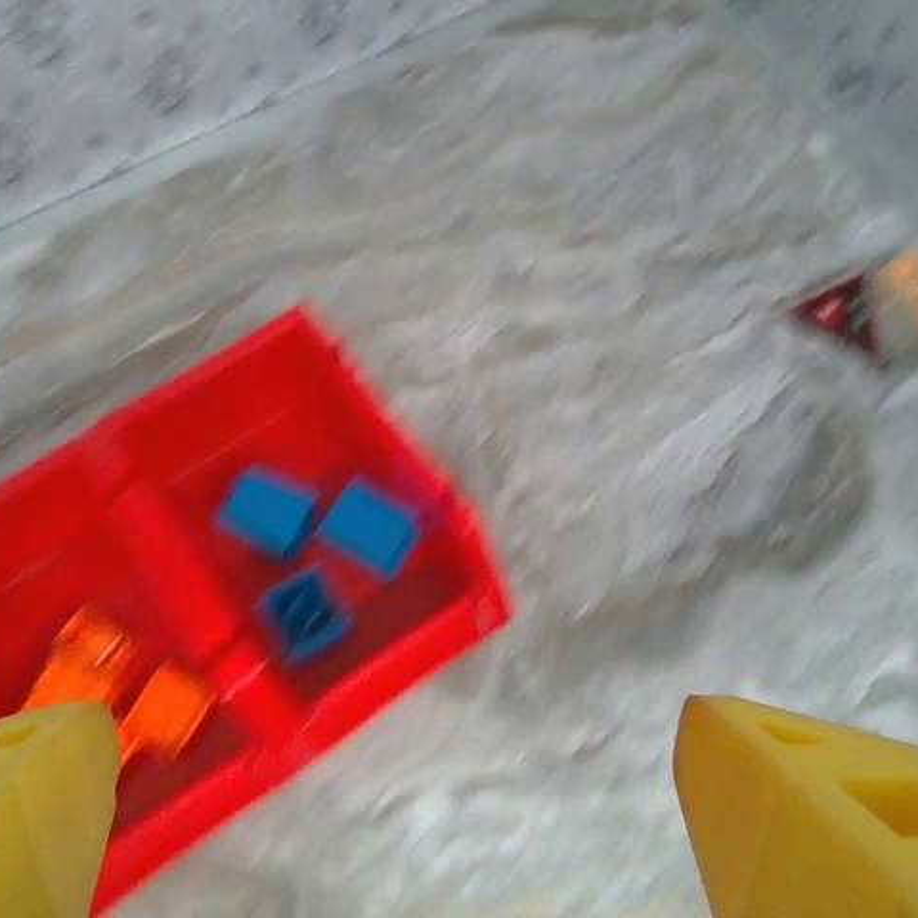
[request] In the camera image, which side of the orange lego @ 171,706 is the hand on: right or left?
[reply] Right
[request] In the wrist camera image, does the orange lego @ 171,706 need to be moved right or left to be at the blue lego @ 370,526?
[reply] Right
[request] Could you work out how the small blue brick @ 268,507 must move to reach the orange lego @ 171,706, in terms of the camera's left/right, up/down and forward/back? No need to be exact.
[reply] Left 4cm; down 10cm; back 2cm
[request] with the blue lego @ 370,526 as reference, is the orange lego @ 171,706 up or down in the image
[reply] Down
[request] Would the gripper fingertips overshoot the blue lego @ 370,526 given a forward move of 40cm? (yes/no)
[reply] Yes
